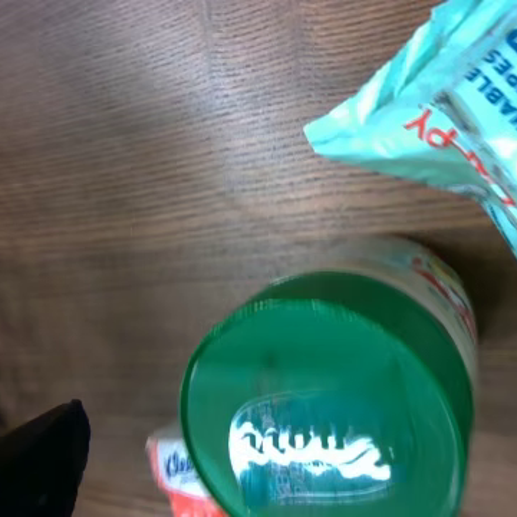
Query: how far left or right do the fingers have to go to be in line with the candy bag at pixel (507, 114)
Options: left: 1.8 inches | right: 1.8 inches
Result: right: 1.8 inches
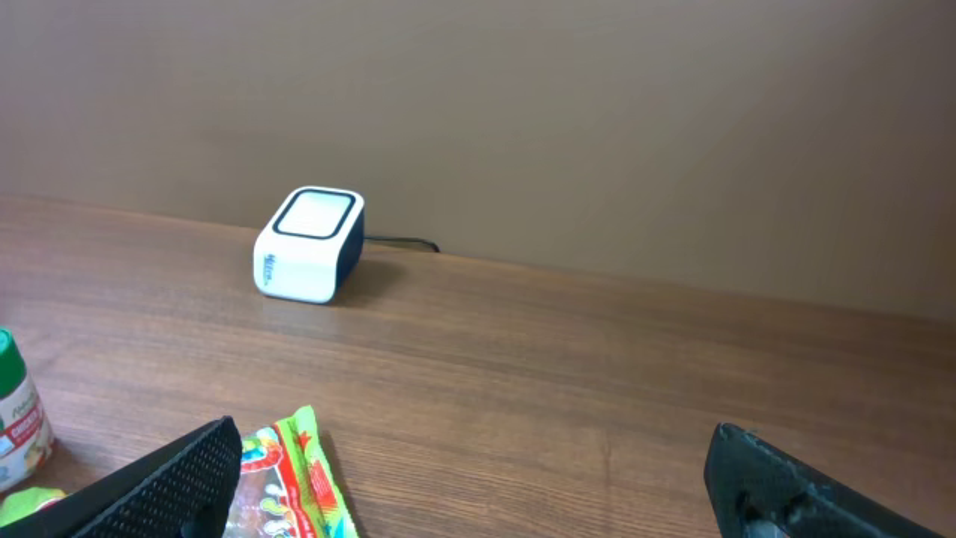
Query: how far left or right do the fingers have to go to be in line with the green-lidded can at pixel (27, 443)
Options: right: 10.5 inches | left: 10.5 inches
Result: left: 10.5 inches
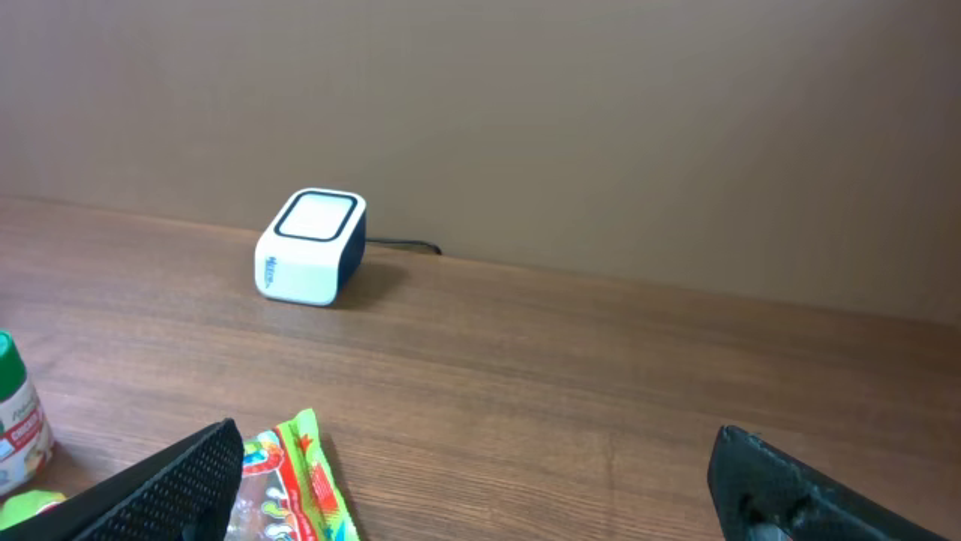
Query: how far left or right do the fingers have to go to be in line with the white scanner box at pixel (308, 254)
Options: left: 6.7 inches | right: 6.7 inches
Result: left: 6.7 inches
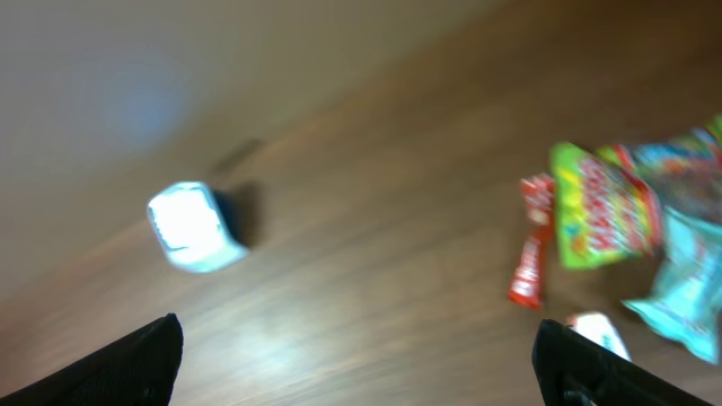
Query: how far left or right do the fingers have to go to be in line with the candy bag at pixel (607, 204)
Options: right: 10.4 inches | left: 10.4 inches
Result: right: 10.4 inches
